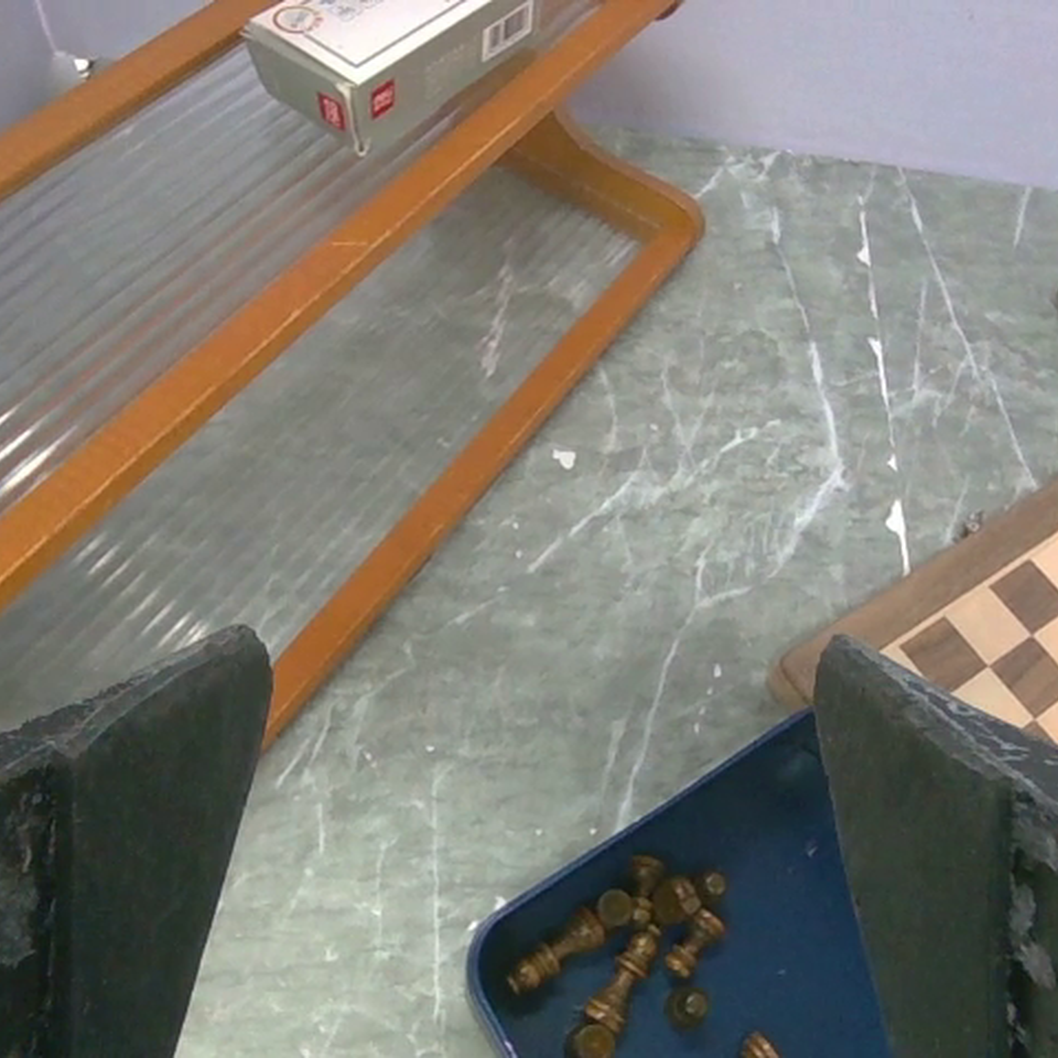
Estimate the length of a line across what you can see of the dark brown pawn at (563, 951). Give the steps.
True span ≈ 4.1 cm
Endpoints: (518, 993), (599, 919)
Span in pixels = √((599 - 518)² + (993 - 919)²) = 110 px
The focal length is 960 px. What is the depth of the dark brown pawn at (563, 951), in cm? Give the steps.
Depth = focal length × true span / span in pixels = 960 × 4.1 / 110 = 35.8 cm
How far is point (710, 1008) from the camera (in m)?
0.376
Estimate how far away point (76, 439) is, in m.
0.308
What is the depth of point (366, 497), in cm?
47.3
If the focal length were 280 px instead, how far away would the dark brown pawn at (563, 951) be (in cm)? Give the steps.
Depth = focal length × true span / span in pixels = 280 × 4.1 / 110 = 10.4 cm
